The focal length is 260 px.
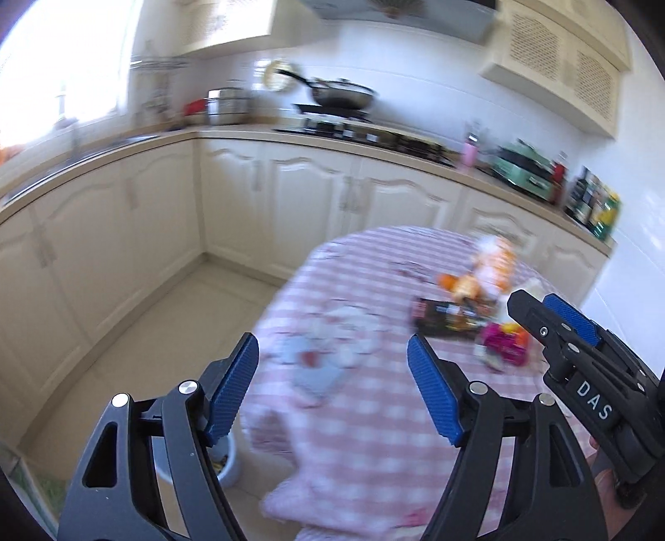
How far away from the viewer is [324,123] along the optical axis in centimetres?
104.4

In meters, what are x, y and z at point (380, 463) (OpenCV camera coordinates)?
(0.035, 0.139, 0.145)

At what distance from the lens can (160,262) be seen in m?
1.056

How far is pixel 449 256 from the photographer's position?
16.26 inches

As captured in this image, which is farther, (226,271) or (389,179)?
(226,271)

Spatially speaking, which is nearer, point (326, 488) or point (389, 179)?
point (326, 488)

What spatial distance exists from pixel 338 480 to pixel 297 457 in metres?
0.042

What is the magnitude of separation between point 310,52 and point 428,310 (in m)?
1.589

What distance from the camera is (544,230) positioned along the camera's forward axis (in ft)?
2.406

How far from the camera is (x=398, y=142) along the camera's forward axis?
3.444ft

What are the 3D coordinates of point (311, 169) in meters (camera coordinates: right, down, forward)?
(-0.082, -0.390, 0.940)

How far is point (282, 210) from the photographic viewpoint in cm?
108.0

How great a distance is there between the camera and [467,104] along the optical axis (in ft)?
3.332

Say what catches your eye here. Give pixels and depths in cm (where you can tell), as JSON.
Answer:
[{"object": "dark flat wrapper", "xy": [447, 318], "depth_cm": 27.1}, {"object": "orange-and-white bag", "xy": [492, 266], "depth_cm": 30.7}, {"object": "blue bin", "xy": [226, 460]}, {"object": "pink checked cloth", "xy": [353, 416], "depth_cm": 17.7}, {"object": "pink packet", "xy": [503, 345], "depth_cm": 23.3}]

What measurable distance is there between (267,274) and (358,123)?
862mm

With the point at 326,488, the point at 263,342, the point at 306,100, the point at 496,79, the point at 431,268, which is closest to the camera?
the point at 326,488

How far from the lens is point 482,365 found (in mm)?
229

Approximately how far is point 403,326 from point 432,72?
55.08 inches
